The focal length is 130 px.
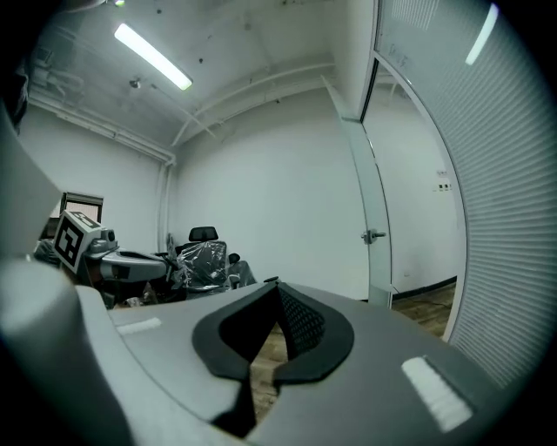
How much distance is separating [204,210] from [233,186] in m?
0.689

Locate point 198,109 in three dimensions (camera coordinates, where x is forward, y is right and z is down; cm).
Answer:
(169.0, -142.6, -197.4)

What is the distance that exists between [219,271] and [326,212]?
133.5cm

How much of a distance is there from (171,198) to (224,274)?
2228 mm

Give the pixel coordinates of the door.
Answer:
[374, 199]

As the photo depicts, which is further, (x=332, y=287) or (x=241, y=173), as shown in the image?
(x=241, y=173)

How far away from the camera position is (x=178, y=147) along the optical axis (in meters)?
2.415

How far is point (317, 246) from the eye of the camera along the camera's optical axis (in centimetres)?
145.9

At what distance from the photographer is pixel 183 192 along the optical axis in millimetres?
2277

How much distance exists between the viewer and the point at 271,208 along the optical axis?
5.515 ft

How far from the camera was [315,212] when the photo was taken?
4.917ft

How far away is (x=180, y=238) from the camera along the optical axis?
216.8 centimetres

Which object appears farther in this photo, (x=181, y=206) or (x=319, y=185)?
(x=181, y=206)

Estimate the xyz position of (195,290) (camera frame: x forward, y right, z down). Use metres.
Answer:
(1.087, -0.835, 0.696)

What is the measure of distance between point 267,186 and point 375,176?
1294mm

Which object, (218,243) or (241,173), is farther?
(241,173)

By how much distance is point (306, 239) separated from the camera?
1504mm

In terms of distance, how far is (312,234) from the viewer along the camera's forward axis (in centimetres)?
148.7
